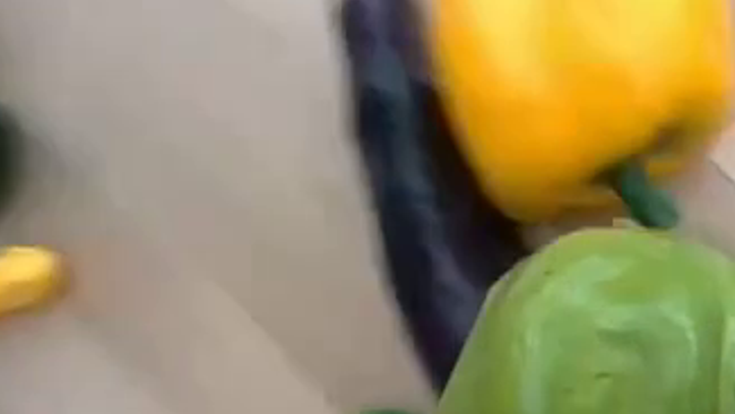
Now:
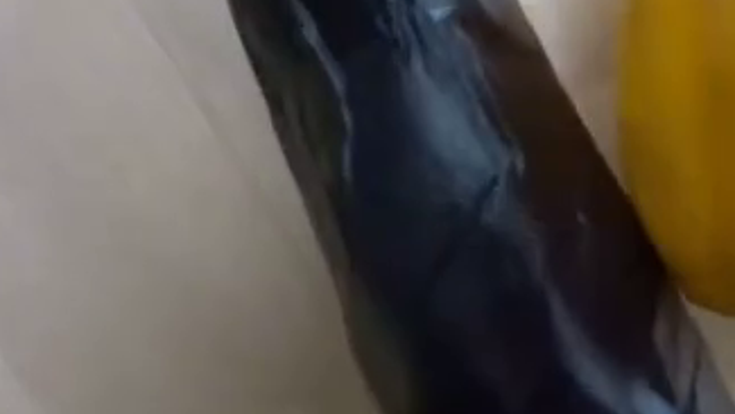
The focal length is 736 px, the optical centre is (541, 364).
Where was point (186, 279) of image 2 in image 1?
[365, 285]
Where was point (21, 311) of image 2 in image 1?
[305, 319]
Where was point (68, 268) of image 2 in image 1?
[319, 294]
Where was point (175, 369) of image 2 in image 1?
[369, 328]
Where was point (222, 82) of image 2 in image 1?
[361, 196]
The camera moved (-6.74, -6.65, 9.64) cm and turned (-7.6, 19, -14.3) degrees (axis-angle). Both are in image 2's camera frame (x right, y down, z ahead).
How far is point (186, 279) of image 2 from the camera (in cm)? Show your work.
Match in image 1: (365, 285)
Lens distortion: small
Without the rotation = (365, 285) rotated by (7.6, -19, 14.3) degrees = (110, 82)
Shift in y = 82 - 279 = -197 px
Pixels from centre = 82 - 364 = -282 px
Depth = (focal length * move down - pixels from centre * move ahead) / shift = (736 * (-6.65) - (-282) * 9.64) / (-197) = (-4894.4 - (-2718.48)) / (-197) = -2175.92 / (-197) = 11.0 cm
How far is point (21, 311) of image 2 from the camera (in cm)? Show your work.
Match in image 1: (305, 319)
Lens distortion: small
Without the rotation = (305, 319) rotated by (7.6, -19, 14.3) degrees = (21, 97)
Shift in y = 97 - 311 = -214 px
Pixels from centre = 97 - 364 = -267 px
Depth = (focal length * move down - pixels from centre * move ahead) / shift = (736 * (-6.65) - (-267) * 9.64) / (-214) = (-4894.4 - (-2573.88)) / (-214) = -2320.52 / (-214) = 10.8 cm
